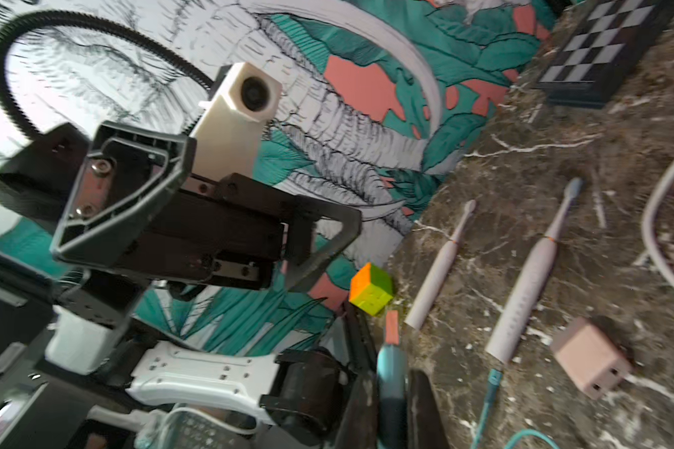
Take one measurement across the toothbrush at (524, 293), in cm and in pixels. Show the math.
Physical span ≈ 20.8 cm
Edge pixels: (495, 357), (579, 178)
Apparent span = √((579 − 495)² + (357 − 178)²) = 198 px
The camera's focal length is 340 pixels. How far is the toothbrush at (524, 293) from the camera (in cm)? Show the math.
Depth = focal length × physical span / apparent span = 340 × 20.8 / 198 = 35.7 cm
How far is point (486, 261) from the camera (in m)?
0.46
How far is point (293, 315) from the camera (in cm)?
74.6
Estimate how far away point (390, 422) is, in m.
0.08
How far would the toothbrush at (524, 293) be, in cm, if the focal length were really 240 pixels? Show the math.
Depth = focal length × physical span / apparent span = 240 × 20.8 / 198 = 25.2 cm
